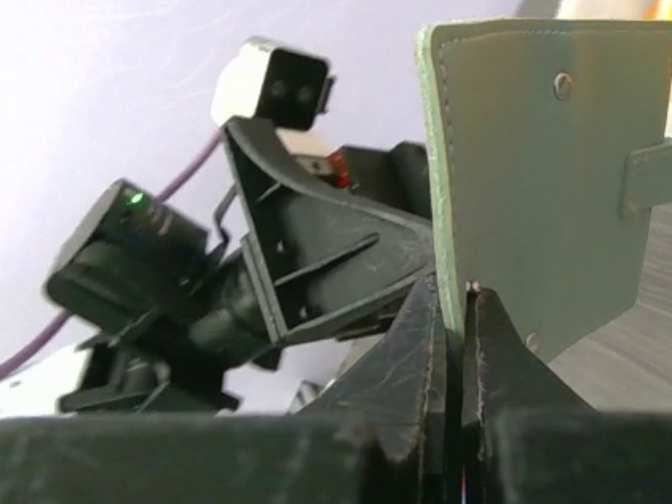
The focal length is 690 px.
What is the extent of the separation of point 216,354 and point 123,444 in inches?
14.36

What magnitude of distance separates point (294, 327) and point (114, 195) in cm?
13.4

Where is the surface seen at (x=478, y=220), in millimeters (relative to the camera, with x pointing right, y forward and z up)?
(26, 124, 6)

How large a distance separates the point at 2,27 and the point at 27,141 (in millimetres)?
106

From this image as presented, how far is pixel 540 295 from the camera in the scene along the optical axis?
0.149 meters

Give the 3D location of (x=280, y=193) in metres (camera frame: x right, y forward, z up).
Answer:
(-0.022, 0.301, 0.025)

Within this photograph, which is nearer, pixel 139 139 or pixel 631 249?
pixel 631 249

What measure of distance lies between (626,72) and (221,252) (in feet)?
0.884

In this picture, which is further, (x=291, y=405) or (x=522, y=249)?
(x=291, y=405)

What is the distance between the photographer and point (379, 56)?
0.780 m

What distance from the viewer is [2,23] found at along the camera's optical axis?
2.290 ft

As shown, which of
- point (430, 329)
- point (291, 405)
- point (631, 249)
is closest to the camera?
point (430, 329)

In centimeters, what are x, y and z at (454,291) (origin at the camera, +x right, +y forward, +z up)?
(2.0, 11.8, -0.7)

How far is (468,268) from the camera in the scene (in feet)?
0.409

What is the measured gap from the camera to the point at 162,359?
1.293 ft

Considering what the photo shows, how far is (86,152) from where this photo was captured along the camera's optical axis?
74.1 cm

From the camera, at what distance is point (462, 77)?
0.361 ft

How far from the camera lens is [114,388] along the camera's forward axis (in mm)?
408

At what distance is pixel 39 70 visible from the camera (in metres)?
0.714

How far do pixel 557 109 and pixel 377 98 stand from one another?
672 millimetres

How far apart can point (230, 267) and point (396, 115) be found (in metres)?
0.473

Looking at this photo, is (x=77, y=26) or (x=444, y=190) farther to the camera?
(x=77, y=26)

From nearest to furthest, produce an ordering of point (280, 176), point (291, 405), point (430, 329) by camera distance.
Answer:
point (430, 329), point (280, 176), point (291, 405)
